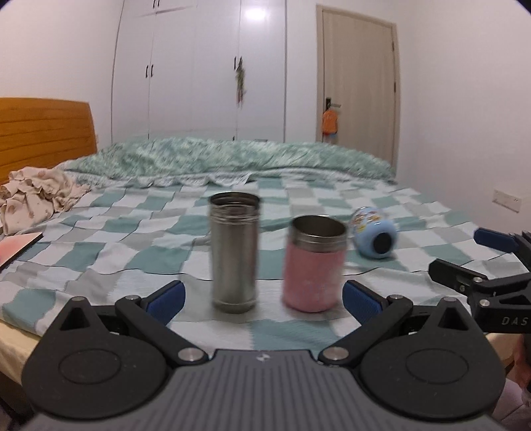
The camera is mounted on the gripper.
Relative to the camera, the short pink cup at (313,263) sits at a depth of 11.2 inches.
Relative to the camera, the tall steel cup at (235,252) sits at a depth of 11.0 inches.
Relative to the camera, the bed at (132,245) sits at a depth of 18.2 inches.
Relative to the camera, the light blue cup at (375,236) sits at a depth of 17.0 inches.
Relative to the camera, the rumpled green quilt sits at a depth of 44.7 inches.
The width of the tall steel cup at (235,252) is 2.2 inches.
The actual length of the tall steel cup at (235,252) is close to 6.2 inches.
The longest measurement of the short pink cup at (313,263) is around 5.2 inches.
